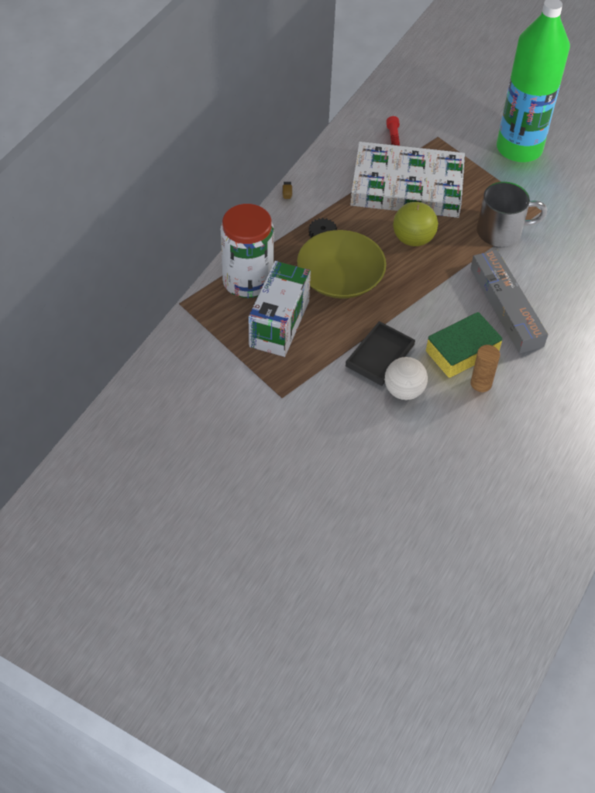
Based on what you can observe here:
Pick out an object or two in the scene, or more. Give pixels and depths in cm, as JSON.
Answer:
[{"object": "bottle", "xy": [534, 86], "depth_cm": 200.7}, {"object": "jar", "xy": [246, 249], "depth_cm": 183.5}]

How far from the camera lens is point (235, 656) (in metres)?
1.570

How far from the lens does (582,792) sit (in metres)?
2.279

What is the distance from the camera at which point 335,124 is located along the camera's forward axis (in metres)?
2.198

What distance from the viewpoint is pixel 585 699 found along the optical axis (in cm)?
239.1

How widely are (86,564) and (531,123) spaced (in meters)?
1.108

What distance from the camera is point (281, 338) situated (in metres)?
1.830

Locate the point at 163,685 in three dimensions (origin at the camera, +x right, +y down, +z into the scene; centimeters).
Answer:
(-17.9, 38.5, 154.3)

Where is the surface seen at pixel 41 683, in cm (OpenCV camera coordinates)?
(-24.0, 26.9, 108.8)

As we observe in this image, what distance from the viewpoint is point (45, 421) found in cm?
241.9

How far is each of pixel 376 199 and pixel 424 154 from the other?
0.141 meters

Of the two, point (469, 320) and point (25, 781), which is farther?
point (469, 320)

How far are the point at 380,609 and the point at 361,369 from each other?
408mm

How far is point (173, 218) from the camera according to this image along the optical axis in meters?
2.540

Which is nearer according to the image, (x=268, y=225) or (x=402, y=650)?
(x=402, y=650)

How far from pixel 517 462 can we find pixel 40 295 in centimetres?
96.6

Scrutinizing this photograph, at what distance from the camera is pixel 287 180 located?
2.107m

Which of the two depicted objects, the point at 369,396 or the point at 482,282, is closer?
the point at 369,396
